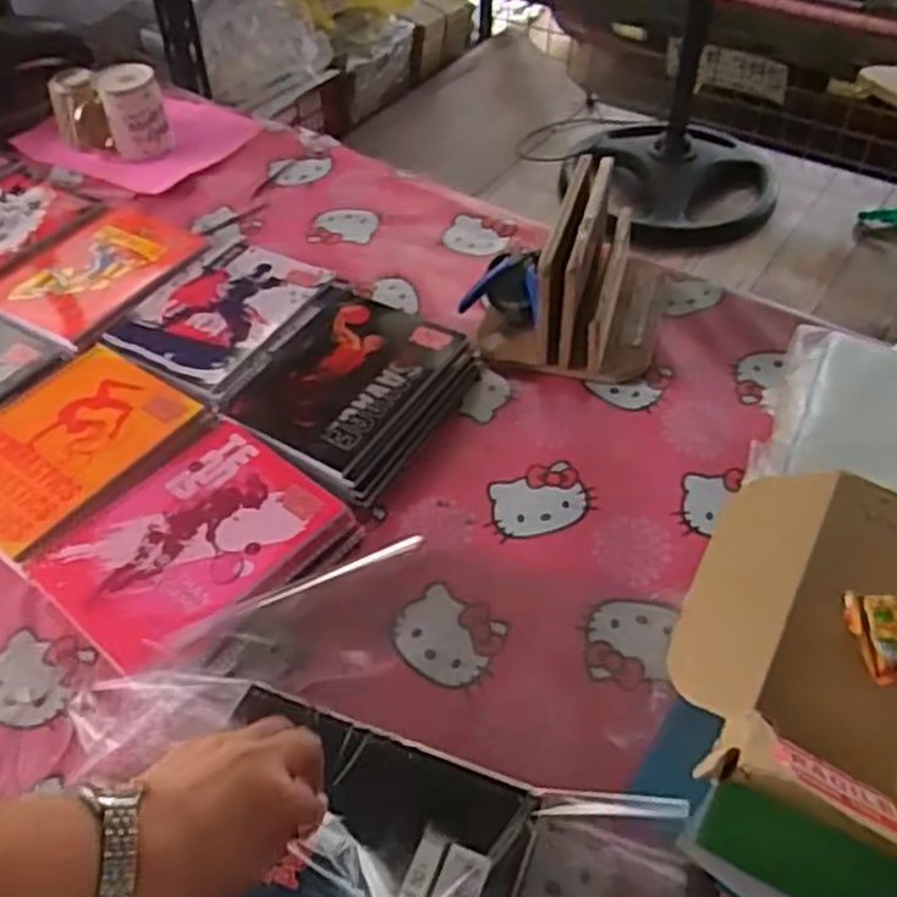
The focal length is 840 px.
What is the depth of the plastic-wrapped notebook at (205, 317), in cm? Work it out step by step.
Edges: (103, 341), (334, 275)
Actual size ≈ 24.1 cm
Size in pixels = sqrt((334 - 103)^2 + (341 - 275)^2) = 240 px
Depth = focal length * actual size / size in pixels = 840 * 24.1 / 240 = 84.3 cm
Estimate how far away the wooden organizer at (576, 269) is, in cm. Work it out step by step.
Edges: (586, 156), (586, 381)
Actual size ≈ 21.7 cm
Size in pixels = 381 - 156 = 225 px
Depth = focal length * actual size / size in pixels = 840 * 21.7 / 225 = 81.0 cm
